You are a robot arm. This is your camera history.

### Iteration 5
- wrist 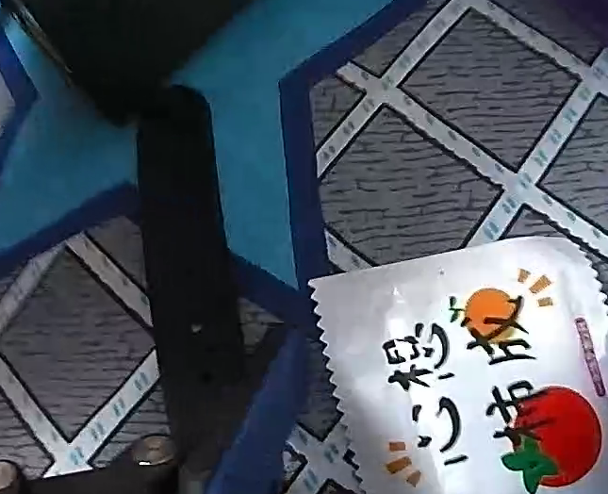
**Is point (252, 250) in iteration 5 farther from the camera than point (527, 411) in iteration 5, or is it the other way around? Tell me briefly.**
Point (252, 250) in iteration 5 is further away.

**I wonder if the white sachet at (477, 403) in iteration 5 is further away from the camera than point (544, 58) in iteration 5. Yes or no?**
no


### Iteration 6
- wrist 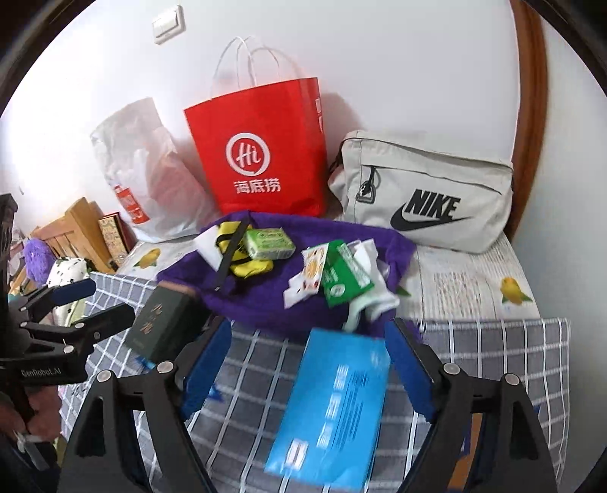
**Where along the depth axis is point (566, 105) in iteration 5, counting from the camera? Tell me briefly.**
About 5.4in.

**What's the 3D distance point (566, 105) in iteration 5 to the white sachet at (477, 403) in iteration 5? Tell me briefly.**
Looks like 3.2in.

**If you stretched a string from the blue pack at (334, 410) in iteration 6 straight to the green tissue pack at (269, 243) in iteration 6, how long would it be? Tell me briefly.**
My estimate is 10.0in.

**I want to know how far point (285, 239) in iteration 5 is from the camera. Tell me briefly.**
It's about 5.3in away.

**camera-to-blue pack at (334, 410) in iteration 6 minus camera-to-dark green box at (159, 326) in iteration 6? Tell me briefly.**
My estimate is -3.1in.

